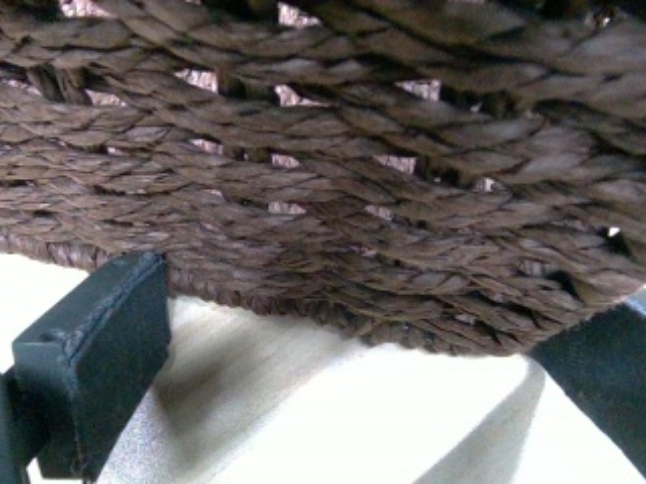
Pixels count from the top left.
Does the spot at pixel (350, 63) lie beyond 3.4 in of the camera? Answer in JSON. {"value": false}
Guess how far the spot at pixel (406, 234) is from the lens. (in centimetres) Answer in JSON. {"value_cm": 6.5}
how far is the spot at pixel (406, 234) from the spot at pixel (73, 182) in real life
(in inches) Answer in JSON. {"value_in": 2.1}
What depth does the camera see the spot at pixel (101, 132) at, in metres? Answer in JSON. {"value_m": 0.059}
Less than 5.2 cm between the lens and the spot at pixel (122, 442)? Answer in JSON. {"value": false}
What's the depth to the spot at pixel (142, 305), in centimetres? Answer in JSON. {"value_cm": 7.7}
